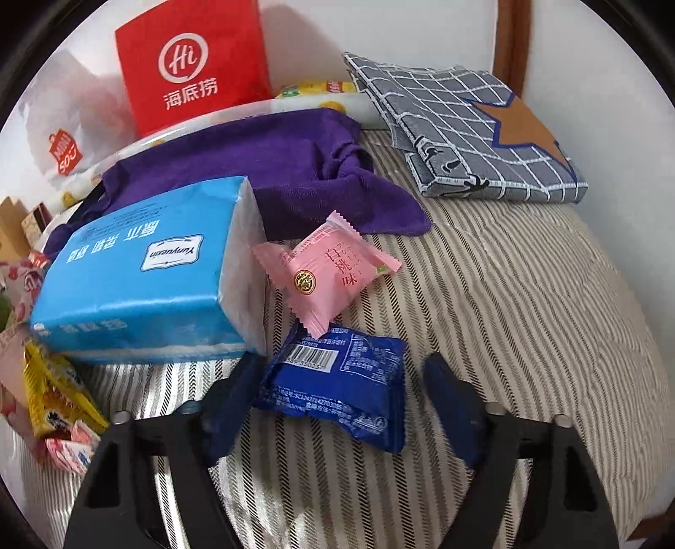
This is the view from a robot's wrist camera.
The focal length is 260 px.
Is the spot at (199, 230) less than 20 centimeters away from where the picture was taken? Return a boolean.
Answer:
True
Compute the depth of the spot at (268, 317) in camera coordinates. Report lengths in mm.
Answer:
Approximately 134 millimeters.
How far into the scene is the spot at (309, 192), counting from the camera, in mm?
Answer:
Approximately 146 millimeters.
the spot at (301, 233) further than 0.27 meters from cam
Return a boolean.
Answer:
False
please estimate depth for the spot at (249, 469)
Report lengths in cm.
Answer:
Approximately 8.7 centimeters.
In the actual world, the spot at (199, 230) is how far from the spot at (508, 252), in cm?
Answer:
Approximately 19.7 centimeters.
